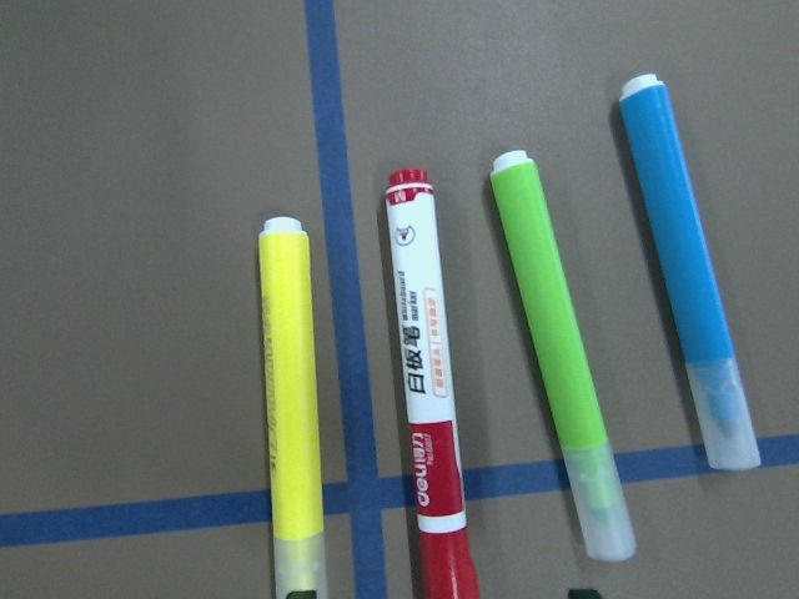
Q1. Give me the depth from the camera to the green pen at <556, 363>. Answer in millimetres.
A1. I'd say 185 mm.

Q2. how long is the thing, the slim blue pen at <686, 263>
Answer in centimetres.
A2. Roughly 13 cm at its longest.

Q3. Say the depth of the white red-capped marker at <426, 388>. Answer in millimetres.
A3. Maybe 179 mm.

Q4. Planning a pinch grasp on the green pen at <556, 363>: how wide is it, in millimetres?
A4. Roughly 15 mm.

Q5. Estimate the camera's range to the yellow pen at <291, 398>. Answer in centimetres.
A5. Close to 18 cm.

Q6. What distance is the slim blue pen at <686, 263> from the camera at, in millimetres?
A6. I'd estimate 190 mm.

